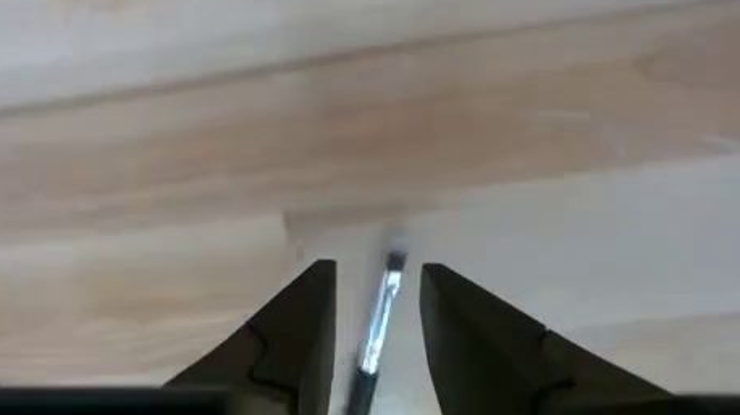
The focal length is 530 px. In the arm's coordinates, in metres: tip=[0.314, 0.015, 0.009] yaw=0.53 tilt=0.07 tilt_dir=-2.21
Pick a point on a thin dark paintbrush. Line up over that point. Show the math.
Thin dark paintbrush: at (380, 310)
Going straight down, the gripper lands at: (380, 232)
Gap right in the picture ≈ 0.001 m
Gap up in the picture ≈ -0.022 m
Picture right, in the arm's axes = (cos(yaw), sin(yaw)) = (cos(0.53), sin(0.53)) = (0.863, 0.506)
Picture up, in the arm's axes = (-sin(yaw), cos(yaw)) = (-0.506, 0.863)
Move = gap right × picture right + gap up × picture up = 0.001 × (0.863, 0.506) + (-0.022) × (-0.506, 0.863) = (0.012, -0.018) m
Goal = tip + move = (0.314, 0.015) + (0.012, -0.018) = (0.326, -0.003) m
Distance to move = √(0.012² + (-0.018)²) = 0.022 m
Already lined up (within 0.02 m)? 0.022 ≥ 0.02, so no
